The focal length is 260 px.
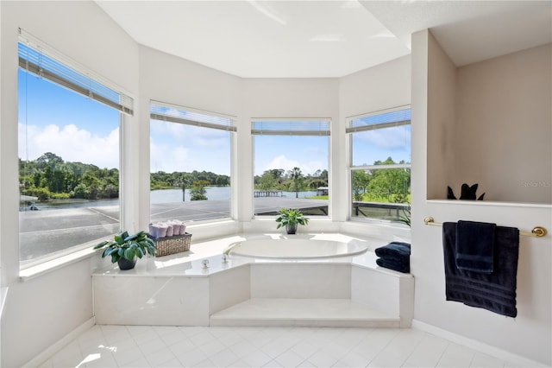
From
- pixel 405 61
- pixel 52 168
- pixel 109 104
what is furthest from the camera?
pixel 405 61

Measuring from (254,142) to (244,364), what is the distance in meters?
2.65

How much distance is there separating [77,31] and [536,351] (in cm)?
381

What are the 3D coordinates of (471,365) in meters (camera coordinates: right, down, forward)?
(1.21, 1.13, 1.64)

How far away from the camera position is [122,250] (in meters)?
2.14

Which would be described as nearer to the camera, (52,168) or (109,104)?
(52,168)

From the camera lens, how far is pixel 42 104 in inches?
73.0

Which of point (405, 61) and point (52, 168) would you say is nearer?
point (52, 168)

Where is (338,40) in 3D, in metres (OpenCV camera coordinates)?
(0.62, -1.42, 2.61)

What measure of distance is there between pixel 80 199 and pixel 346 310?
2393 millimetres

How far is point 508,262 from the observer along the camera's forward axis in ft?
5.29

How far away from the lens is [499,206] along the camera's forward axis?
1.68 m

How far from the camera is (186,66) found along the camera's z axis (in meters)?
3.13

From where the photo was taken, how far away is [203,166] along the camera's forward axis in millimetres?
3408

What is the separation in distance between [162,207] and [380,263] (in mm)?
2414

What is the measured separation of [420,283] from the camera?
2029 millimetres

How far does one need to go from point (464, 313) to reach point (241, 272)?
1.70 m

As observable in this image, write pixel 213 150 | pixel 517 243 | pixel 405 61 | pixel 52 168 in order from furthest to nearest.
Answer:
pixel 213 150 → pixel 405 61 → pixel 52 168 → pixel 517 243

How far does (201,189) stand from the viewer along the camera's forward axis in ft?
11.2

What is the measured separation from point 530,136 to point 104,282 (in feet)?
12.0

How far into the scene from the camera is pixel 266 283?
243 cm

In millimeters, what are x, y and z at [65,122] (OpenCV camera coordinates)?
(-1645, -483, 2070)
